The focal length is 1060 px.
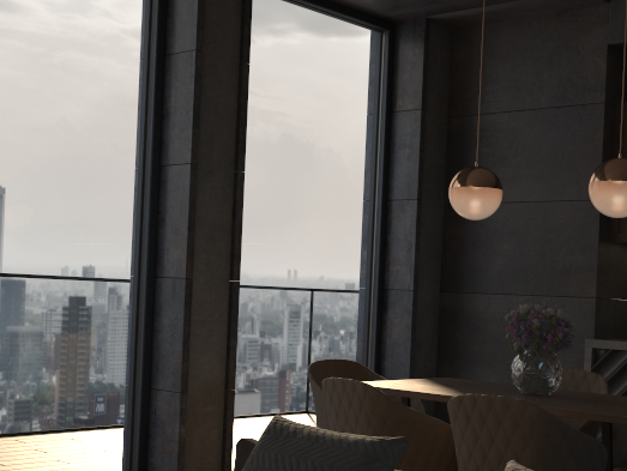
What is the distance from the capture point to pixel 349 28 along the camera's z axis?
6.95 meters

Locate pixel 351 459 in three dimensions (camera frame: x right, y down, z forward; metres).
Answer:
(0.10, 0.60, 2.82)

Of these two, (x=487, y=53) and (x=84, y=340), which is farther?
(x=487, y=53)

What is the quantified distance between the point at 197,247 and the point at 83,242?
23.2 inches

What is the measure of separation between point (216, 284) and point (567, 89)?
2.58 metres

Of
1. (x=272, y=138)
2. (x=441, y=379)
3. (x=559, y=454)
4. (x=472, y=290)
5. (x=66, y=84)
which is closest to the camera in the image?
(x=559, y=454)

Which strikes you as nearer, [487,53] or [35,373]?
[35,373]

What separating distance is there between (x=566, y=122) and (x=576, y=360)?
1.49 m

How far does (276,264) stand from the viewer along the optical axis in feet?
21.2

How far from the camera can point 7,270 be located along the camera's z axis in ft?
17.0

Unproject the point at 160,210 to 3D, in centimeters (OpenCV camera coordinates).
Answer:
(-82, -13, 576)

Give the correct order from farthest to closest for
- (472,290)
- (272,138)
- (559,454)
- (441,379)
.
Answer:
(472,290), (272,138), (441,379), (559,454)

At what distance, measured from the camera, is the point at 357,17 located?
274 inches

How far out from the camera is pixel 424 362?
279 inches

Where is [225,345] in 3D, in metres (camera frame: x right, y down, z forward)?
(-0.48, 0.61, 5.81)

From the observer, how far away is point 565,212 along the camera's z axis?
658 cm

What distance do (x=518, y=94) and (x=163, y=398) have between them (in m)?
3.05

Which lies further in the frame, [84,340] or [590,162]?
[590,162]

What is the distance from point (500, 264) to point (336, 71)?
1639mm

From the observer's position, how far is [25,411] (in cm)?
523

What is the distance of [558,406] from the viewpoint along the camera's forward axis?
3.92 metres

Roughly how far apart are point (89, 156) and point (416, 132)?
2.39m

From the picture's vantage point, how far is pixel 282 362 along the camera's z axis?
21.3ft
